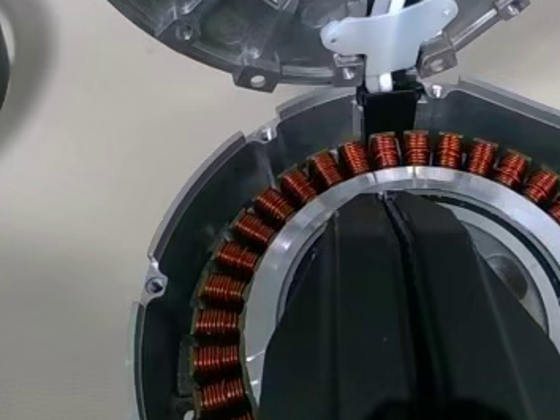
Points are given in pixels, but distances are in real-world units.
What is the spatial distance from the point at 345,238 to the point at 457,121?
51mm

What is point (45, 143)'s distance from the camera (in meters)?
0.154

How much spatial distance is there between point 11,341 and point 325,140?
0.077m

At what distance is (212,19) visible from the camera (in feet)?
0.332

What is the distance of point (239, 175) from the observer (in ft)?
0.386

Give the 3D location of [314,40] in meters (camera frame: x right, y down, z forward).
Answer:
(0.006, -0.030, 0.109)

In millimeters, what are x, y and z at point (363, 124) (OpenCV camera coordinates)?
(16, -17, 121)

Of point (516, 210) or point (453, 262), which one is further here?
point (516, 210)

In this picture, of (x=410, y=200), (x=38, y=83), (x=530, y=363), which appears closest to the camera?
(x=530, y=363)

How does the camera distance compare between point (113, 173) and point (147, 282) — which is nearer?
point (147, 282)

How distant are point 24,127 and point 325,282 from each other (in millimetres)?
111

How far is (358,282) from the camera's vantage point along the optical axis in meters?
0.072

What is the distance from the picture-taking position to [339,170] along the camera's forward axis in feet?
0.392

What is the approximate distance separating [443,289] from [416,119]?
6.0 centimetres

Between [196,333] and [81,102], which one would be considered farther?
[81,102]

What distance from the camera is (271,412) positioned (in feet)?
0.206

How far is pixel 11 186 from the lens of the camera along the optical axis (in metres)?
0.150

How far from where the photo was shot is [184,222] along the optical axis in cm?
11.1

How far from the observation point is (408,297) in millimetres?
71

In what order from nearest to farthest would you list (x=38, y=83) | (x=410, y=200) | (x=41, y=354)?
1. (x=410, y=200)
2. (x=41, y=354)
3. (x=38, y=83)

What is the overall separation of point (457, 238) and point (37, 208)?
4.10 inches

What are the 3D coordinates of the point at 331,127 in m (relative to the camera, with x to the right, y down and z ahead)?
(0.010, -0.016, 0.122)
